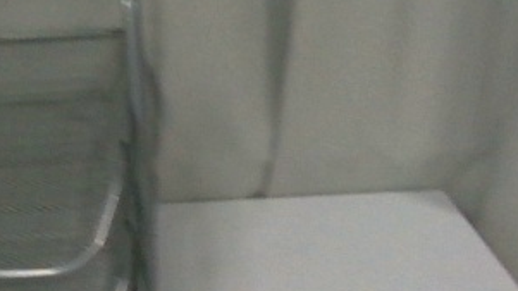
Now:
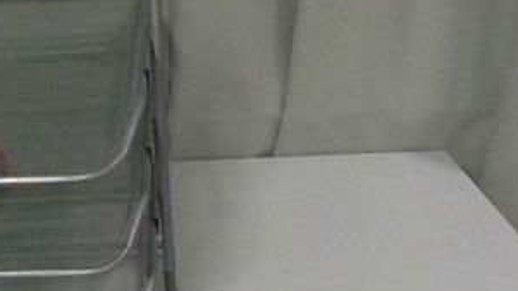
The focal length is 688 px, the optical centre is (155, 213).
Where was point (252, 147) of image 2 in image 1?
[242, 188]
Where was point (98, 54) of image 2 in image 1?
[80, 99]
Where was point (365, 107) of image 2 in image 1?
[360, 147]
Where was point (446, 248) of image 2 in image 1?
out of view
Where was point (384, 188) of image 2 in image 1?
[380, 234]
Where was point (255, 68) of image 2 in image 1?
[245, 109]
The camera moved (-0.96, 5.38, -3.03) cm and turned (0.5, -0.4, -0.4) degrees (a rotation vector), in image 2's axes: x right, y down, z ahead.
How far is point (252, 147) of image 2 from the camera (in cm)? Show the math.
Same point in image 1: (242, 188)
Lens distortion: small
Corrected for the turn = (242, 188) rotated by (-0.5, 0.4, 0.4) degrees = (247, 195)
Parallax in y = 195 − 147 = 48 px
Pixels from centre = 195 − 213 = -18 px
Depth = (focal length × move down − pixels from centre × move ahead) / parallax = (688 × 5.38 − (-18) × (-3.03)) / 48 = (3701.44 − 54.54) / 48 = 3646.9 / 48 = 76.0 cm
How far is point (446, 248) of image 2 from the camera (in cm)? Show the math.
Same point in image 1: out of view, so can't triangulate
Depth by eye ≈ 60.6 cm
